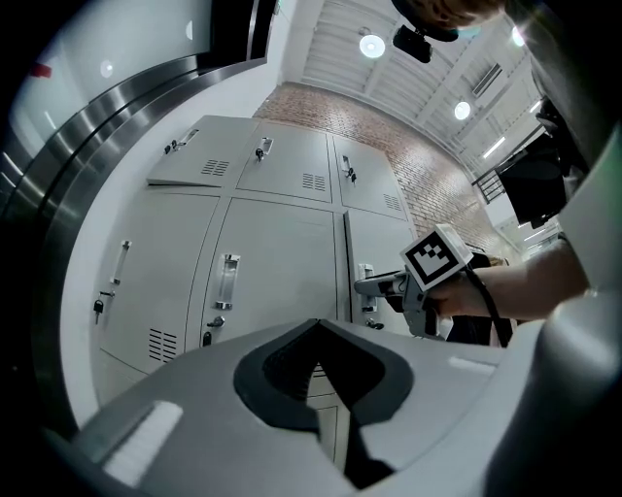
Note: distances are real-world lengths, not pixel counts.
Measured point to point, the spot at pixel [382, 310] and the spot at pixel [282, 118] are 1930 millimeters apart.
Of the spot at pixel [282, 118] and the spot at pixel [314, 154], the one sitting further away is the spot at pixel [282, 118].
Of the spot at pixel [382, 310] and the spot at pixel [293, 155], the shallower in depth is the spot at pixel [382, 310].
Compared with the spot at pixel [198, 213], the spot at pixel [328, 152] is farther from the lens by 213 millimeters.
